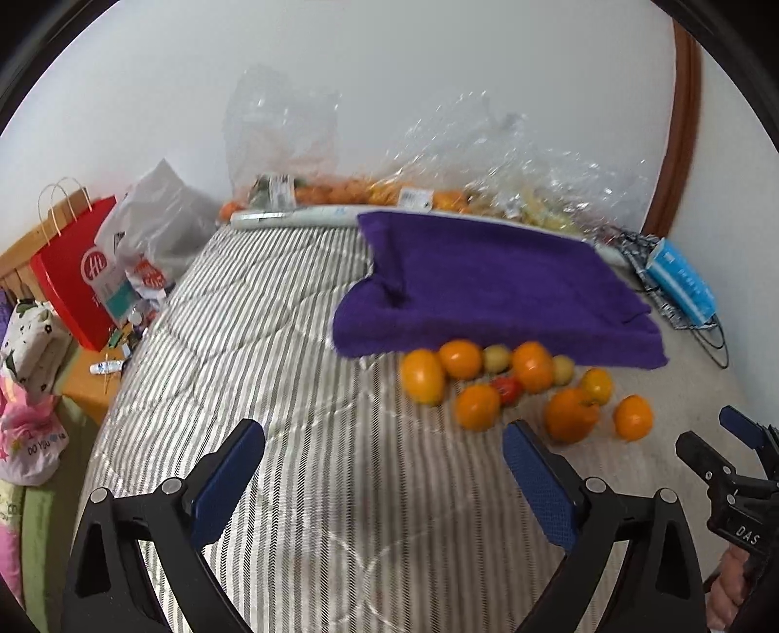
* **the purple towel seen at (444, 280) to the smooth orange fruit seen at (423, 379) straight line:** 6.0 inches
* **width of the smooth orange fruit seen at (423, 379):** 1.3 inches
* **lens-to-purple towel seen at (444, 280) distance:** 12.6 inches
